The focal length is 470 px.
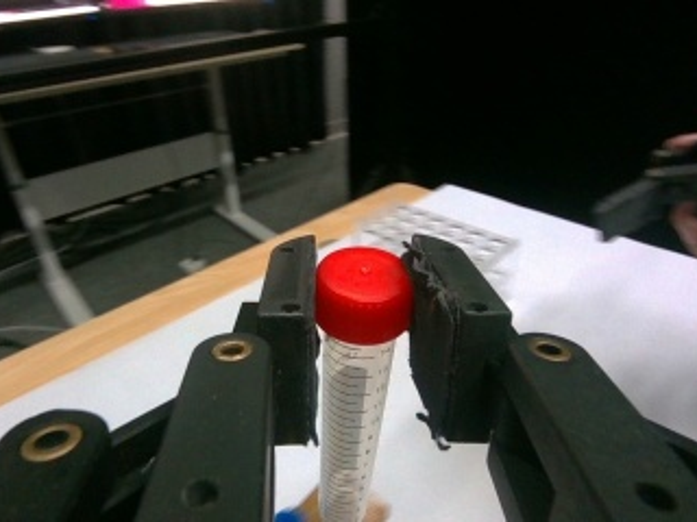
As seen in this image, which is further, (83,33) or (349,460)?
(83,33)

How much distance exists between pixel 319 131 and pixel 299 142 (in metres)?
0.156

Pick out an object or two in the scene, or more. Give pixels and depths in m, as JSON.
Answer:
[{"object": "red cap", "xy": [362, 294], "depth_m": 0.089}]

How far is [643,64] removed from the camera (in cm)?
88.3

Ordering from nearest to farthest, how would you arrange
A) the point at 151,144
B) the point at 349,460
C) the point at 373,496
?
the point at 349,460
the point at 373,496
the point at 151,144

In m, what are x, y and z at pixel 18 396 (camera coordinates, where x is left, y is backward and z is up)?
(0.314, -0.428, -0.130)

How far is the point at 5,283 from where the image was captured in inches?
65.90

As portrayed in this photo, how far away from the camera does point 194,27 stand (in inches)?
78.97

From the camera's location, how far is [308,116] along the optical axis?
8.887 ft

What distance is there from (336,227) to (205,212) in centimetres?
158.7

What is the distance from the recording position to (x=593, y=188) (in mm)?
1027

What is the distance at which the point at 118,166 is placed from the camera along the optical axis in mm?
1673

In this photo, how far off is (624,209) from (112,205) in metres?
2.275

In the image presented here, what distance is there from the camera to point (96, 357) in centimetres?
47.4

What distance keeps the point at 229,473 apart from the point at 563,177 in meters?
1.149

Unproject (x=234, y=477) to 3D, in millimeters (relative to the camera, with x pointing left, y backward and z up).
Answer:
(12, -48, -23)

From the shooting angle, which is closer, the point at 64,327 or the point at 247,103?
the point at 64,327

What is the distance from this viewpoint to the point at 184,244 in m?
1.896
